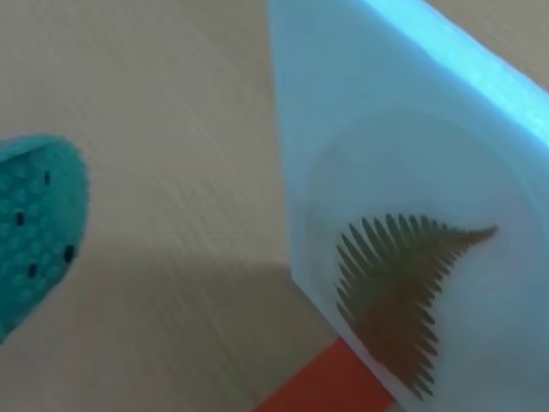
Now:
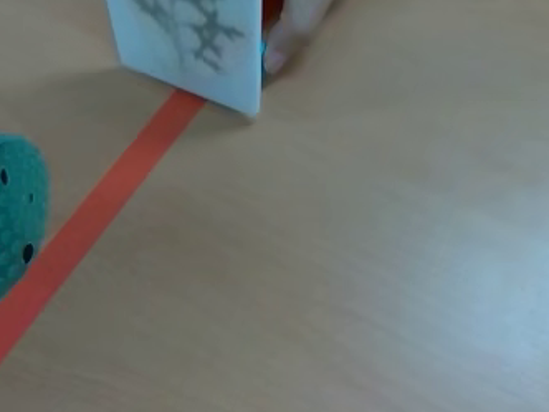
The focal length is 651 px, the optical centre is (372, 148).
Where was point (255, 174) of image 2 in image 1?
out of view
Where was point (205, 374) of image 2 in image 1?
out of view
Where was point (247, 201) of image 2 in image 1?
out of view
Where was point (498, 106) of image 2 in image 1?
out of view
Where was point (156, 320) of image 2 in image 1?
out of view
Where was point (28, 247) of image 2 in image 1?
on the gripper
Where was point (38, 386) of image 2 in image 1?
out of view
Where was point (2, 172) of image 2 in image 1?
on the gripper
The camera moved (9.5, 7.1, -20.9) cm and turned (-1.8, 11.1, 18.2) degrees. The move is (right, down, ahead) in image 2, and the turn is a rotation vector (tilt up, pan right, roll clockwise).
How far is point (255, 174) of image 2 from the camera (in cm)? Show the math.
Match in image 1: out of view, so can't triangulate
Depth ~ 35.5 cm
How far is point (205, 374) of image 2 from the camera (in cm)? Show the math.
Match in image 1: out of view, so can't triangulate
Depth ~ 30.2 cm
